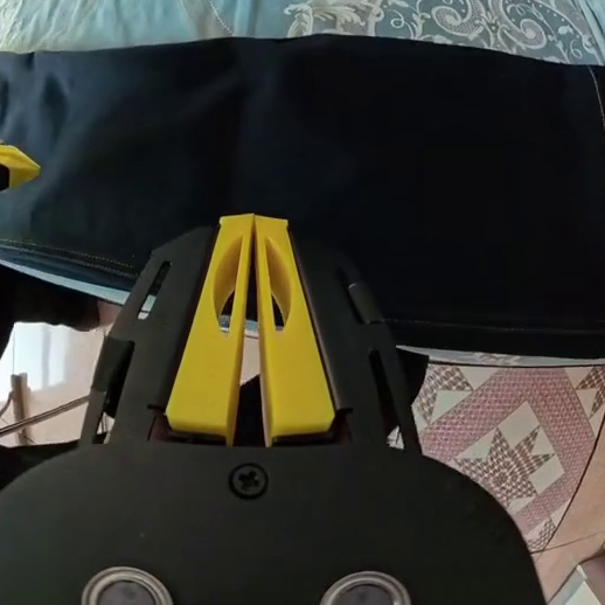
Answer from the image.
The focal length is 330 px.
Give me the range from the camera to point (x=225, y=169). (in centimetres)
25.3 cm
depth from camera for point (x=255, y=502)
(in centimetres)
5.0 cm
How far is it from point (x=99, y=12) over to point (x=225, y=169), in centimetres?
37.0 cm
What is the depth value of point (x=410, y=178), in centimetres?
24.1 cm
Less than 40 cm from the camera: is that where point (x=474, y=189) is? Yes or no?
yes
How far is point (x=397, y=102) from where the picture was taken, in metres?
0.239 m
